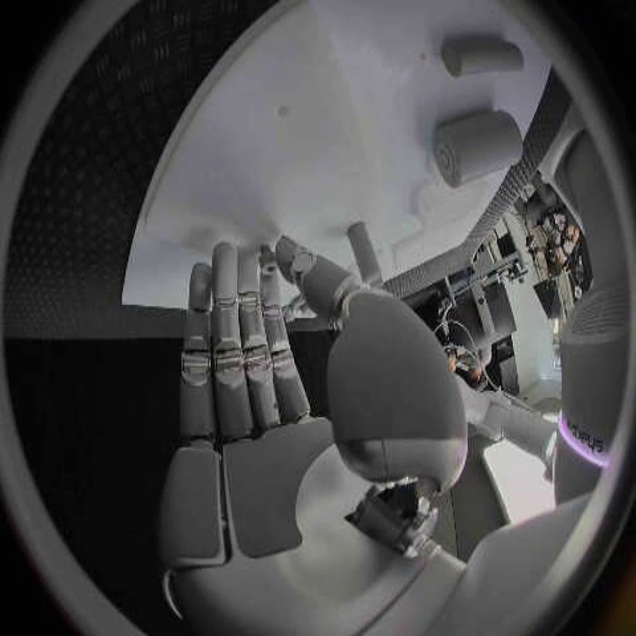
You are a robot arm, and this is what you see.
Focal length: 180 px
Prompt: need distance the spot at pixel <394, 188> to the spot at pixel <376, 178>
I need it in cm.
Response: about 2.5cm

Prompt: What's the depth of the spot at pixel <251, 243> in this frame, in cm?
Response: about 11.7cm

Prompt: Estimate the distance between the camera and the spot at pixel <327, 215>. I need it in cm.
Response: about 12.0cm

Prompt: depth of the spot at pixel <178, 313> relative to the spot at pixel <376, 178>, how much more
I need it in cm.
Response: about 9.7cm

